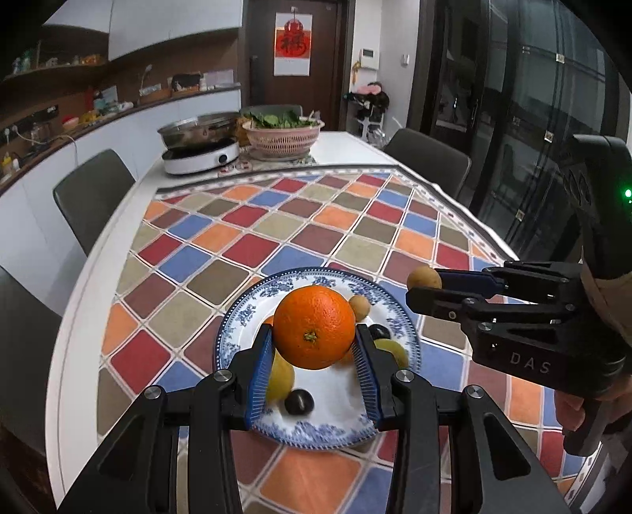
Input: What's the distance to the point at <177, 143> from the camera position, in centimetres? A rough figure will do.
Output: 54cm.
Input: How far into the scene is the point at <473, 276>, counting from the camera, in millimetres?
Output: 140mm.
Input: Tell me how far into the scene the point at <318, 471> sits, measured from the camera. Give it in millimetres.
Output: 156mm.
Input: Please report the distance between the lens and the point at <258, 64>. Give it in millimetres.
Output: 1521mm.
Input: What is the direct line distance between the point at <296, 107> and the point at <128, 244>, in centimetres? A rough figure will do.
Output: 115cm.
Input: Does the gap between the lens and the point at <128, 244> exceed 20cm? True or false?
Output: True.
